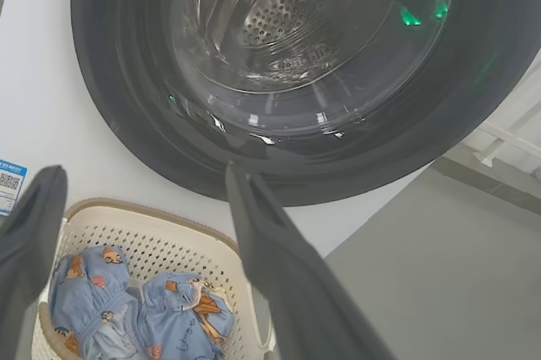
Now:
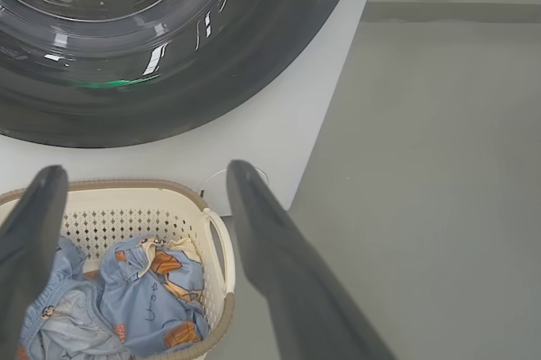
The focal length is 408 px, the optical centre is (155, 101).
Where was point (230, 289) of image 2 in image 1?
[270, 348]
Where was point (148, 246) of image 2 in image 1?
[199, 286]
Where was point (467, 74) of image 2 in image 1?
[427, 216]
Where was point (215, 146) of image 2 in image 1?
hidden
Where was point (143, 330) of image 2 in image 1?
[174, 356]
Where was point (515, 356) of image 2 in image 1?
out of view
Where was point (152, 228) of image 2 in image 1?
[196, 270]
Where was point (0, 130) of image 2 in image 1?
[137, 151]
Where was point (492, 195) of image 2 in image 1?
[431, 327]
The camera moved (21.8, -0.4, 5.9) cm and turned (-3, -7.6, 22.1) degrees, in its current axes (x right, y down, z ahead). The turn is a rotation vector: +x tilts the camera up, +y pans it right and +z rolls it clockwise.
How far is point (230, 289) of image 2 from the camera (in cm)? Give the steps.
Same point in image 1: (270, 348)
Lens distortion: small
Without the rotation = (270, 348) rotated by (3, 7.6, -22.1) degrees = (411, 261)
Parallax in x = 411 − 230 = 181 px
Pixels from centre = 411 − 155 = 256 px
Depth = (focal length × move right − pixels from centre × move ahead) / parallax = (408 × 21.8 − 256 × 5.9) / 181 = (8894.4 − 1510.4) / 181 = 7384 / 181 = 40.8 cm
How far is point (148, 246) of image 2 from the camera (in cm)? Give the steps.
Same point in image 1: (199, 286)
Lens distortion: small
Without the rotation = (199, 286) rotated by (3, 7.6, -22.1) degrees = (316, 226)
Parallax in x = 316 − 148 = 168 px
Pixels from centre = 316 − 155 = 161 px
Depth = (focal length × move right − pixels from centre × move ahead) / parallax = (408 × 21.8 − 161 × 5.9) / 168 = (8894.4 − 949.9) / 168 = 7944.5 / 168 = 47.3 cm
